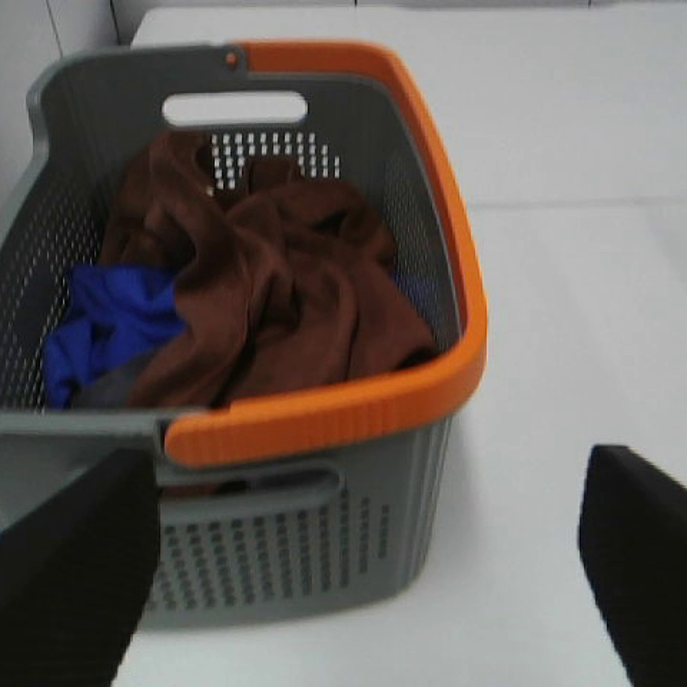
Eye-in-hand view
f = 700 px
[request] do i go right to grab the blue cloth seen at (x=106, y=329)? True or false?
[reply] false
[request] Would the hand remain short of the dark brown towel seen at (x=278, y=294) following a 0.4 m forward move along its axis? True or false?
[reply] false
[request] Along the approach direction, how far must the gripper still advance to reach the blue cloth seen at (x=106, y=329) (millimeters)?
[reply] 337 mm
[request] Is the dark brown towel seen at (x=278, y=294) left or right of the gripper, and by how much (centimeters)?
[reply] 5.2 cm to the left
